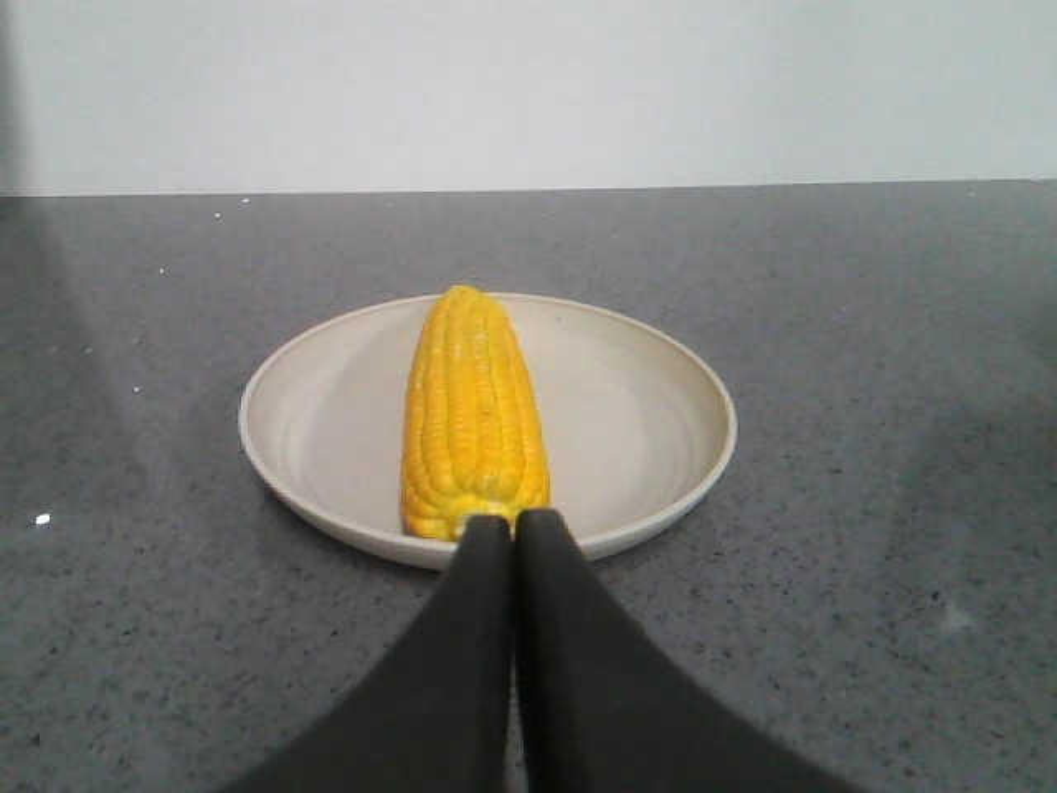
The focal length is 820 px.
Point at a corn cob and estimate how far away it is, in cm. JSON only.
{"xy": [474, 455], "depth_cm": 25.7}
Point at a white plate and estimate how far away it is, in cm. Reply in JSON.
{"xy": [639, 425], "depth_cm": 35.2}
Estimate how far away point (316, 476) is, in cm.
31.5
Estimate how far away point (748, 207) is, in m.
0.648
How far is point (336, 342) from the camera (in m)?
0.381
